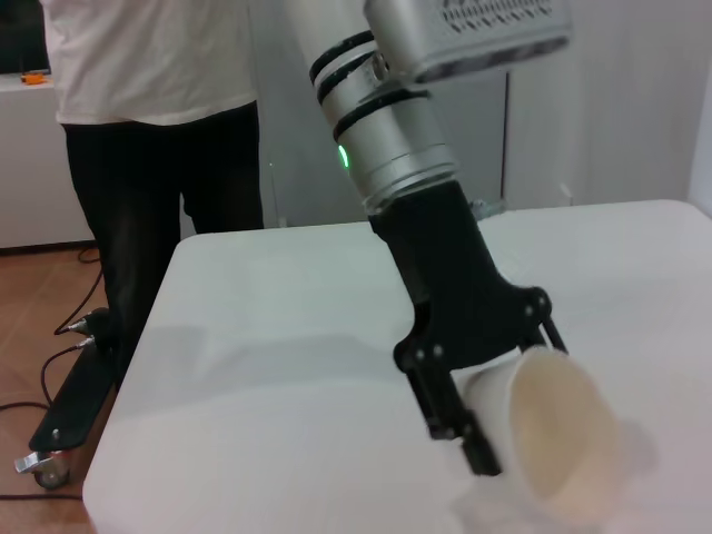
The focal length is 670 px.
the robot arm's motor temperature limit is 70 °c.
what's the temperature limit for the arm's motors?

the motor temperature limit is 70 °c.

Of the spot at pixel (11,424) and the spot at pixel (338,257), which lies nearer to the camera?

the spot at pixel (338,257)

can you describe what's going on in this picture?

a silver and black robot arm reaches down over a white table with a white cup at its gripper. someone in a light top and black pants stands behind the table, and there are cables on the reddish-brown floor to the left.

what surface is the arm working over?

a white table with rounded corners

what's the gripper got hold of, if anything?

a white cup

